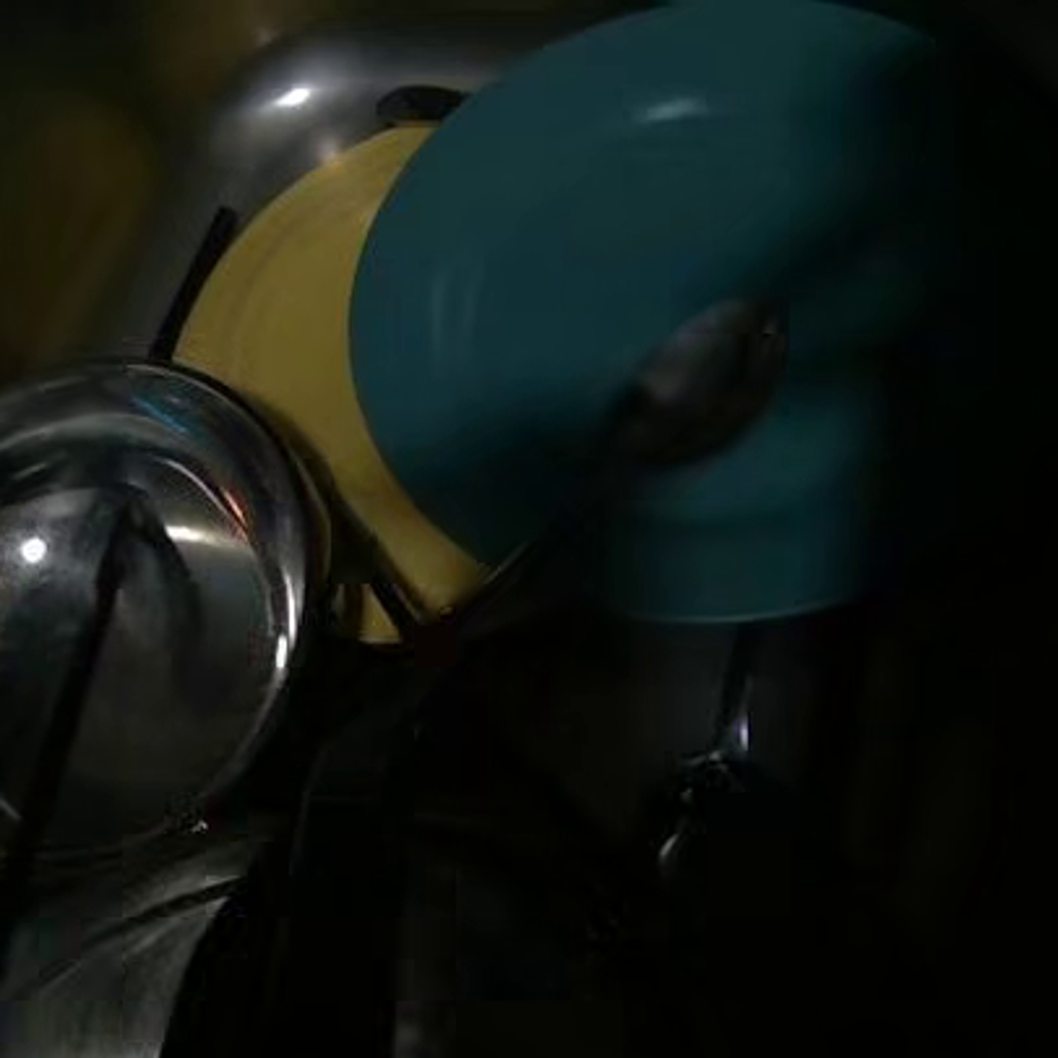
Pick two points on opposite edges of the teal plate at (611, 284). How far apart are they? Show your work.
Actual size ≈ 16.5 cm
Edges: (371, 234), (891, 343)
Size in pixels = √((891 - 371)² + (343 - 234)²) = 531 px
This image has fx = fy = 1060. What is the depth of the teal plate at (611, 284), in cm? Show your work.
Depth = focal length · actual size / size in pixels = 1060 · 16.5 / 531 = 32.9 cm
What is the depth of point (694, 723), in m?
0.293
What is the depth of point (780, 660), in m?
0.298
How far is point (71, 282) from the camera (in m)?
0.391
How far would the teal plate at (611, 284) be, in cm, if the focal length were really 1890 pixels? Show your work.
Depth = focal length · actual size / size in pixels = 1890 · 16.5 / 531 = 58.7 cm
